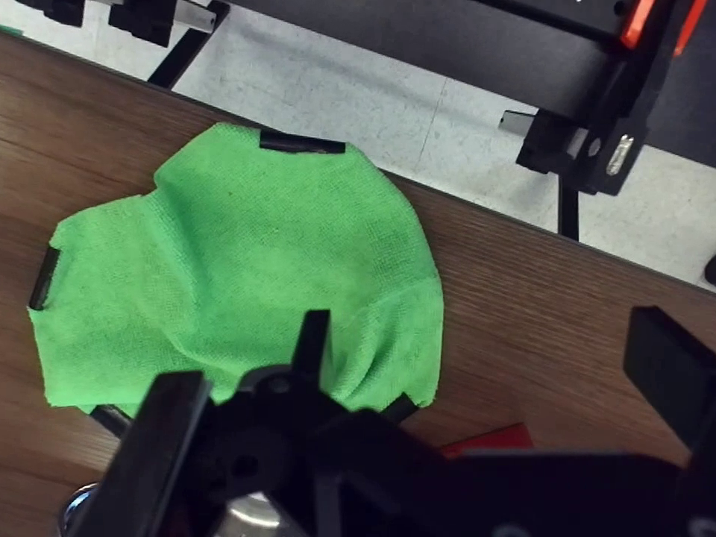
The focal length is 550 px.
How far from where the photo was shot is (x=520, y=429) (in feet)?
1.25

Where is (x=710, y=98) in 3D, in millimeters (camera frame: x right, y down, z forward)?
(191, -92, 286)

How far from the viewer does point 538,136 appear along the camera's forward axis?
31.8 cm

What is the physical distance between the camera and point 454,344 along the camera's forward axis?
36.9cm

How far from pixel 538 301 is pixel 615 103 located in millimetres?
151

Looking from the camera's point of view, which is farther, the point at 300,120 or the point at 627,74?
the point at 300,120

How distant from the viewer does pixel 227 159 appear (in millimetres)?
323

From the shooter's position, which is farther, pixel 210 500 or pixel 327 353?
pixel 327 353

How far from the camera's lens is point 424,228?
340mm

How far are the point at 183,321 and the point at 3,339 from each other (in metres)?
0.13

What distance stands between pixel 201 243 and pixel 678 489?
0.31m

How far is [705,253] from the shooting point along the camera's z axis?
0.99 metres

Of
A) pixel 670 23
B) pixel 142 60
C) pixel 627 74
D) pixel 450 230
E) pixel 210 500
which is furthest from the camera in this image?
pixel 142 60

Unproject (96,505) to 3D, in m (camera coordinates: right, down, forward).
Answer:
(-0.039, 0.035, 0.084)

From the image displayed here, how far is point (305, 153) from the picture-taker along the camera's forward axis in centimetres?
31.4

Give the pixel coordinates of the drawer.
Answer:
[498,438]

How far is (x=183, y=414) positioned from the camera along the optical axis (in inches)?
4.10

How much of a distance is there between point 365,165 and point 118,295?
0.18 meters
